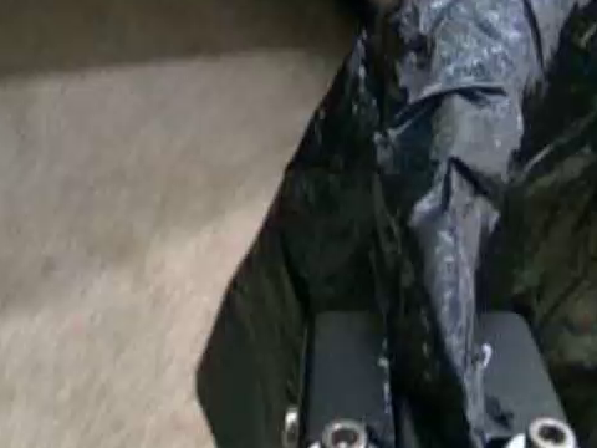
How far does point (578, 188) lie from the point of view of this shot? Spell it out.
Seventeen centimetres.

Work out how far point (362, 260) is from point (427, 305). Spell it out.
Three centimetres.

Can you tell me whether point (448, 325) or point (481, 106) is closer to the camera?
Point (448, 325).

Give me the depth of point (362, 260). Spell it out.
Thirteen centimetres.

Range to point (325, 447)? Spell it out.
Nine centimetres.

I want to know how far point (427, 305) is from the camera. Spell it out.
Ten centimetres.

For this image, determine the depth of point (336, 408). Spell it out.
Ten centimetres.

